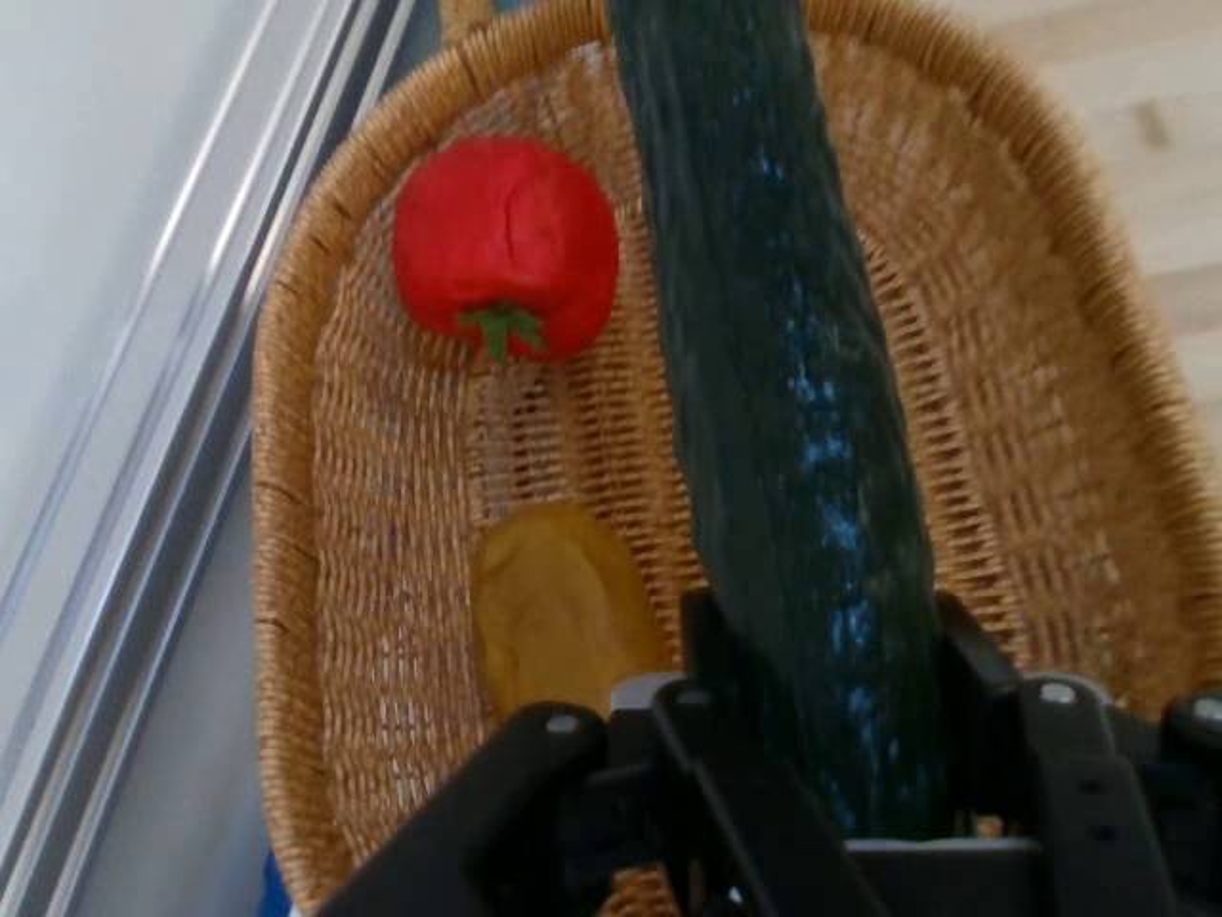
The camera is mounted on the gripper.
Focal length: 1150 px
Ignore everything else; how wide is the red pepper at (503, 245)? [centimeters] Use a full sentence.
From the image, the width of the red pepper at (503, 245) is estimated at 7.4 cm.
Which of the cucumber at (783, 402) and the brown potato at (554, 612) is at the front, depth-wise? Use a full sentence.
Comparing how far the cucumber at (783, 402) and the brown potato at (554, 612) are from the camera, the nearer is the cucumber.
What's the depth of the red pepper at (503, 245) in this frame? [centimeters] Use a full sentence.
The red pepper at (503, 245) appears at a camera distance of 36.2 cm.
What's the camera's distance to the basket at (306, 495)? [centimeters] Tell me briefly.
The depth of the basket at (306, 495) is 35.9 cm.
